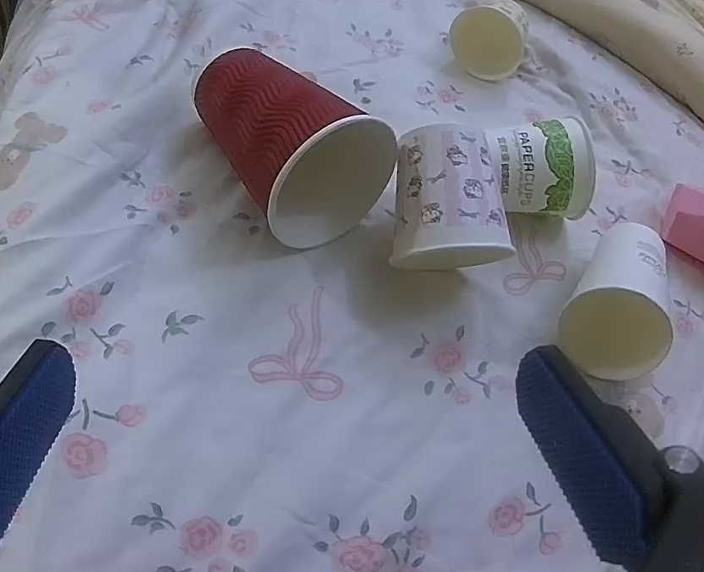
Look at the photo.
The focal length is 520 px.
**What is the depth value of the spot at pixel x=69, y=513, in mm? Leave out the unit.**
188

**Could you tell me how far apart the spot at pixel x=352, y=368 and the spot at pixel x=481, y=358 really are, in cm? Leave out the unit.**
8

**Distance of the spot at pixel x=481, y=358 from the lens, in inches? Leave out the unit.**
12

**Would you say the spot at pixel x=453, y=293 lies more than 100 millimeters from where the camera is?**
Yes.

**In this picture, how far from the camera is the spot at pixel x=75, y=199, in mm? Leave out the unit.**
272

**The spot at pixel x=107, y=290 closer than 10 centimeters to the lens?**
No.

